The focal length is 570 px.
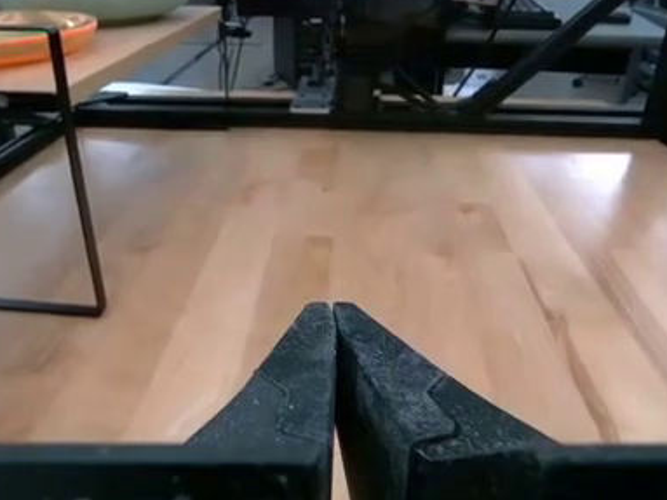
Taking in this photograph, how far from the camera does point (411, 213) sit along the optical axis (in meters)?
0.504

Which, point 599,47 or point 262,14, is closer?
point 599,47

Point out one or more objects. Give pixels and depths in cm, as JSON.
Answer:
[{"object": "tabletop", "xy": [552, 197], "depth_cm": 54.2}]

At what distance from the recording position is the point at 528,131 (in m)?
0.705

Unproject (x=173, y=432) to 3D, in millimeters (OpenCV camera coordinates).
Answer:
(-80, 91, 277)

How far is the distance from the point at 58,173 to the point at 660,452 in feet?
2.027

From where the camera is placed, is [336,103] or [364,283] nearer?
[364,283]

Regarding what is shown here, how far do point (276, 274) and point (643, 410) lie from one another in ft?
0.769

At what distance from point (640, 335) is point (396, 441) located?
0.351 meters

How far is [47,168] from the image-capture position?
0.578 metres

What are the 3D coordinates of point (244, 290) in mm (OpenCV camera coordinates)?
(-63, 28, 391)

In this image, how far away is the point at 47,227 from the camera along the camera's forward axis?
18.22 inches

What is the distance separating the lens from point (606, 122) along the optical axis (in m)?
0.702

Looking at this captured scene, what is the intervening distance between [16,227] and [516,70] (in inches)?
22.23

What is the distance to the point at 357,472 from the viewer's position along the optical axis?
0.083 m

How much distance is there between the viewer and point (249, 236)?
1.505 ft

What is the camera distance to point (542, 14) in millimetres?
908
